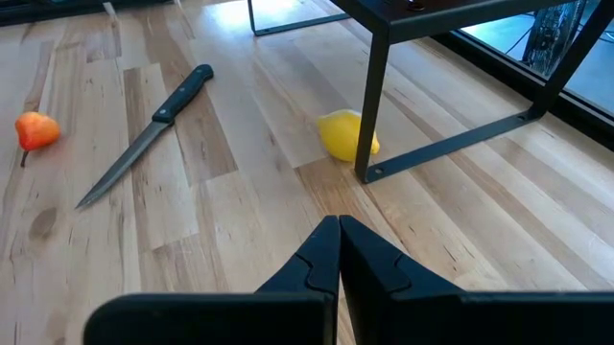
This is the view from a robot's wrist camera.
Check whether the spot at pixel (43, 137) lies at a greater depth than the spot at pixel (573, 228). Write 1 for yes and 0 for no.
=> 1
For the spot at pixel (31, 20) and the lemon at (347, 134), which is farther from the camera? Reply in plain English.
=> The spot at pixel (31, 20), it's more distant.
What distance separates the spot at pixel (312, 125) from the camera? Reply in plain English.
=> The camera is 12.5 inches from the spot at pixel (312, 125).
